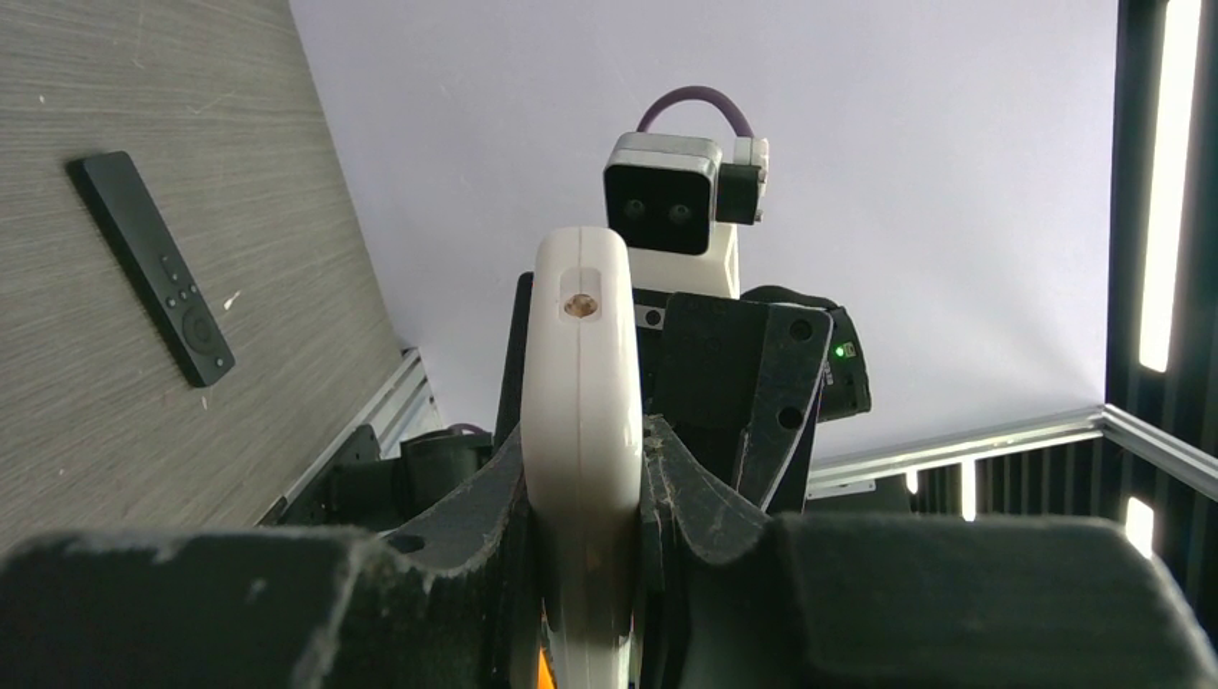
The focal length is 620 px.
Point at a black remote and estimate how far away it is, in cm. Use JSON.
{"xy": [104, 172], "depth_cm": 35.8}
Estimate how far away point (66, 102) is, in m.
0.355
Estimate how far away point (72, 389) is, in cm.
32.2
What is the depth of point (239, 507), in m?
0.431
